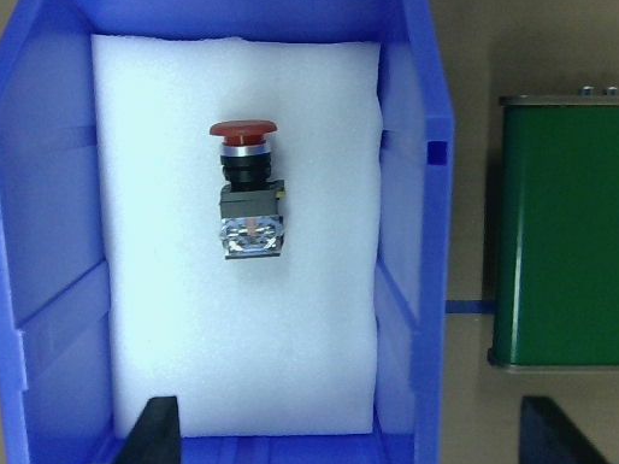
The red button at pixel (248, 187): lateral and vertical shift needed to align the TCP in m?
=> Left 0.049 m, up 0.051 m.
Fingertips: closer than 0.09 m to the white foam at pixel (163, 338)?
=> No.
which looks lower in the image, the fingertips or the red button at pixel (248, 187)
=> The fingertips.
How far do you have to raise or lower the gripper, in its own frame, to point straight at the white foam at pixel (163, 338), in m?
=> Down 0.049 m.
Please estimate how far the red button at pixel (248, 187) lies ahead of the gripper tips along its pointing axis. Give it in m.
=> About 0.160 m.
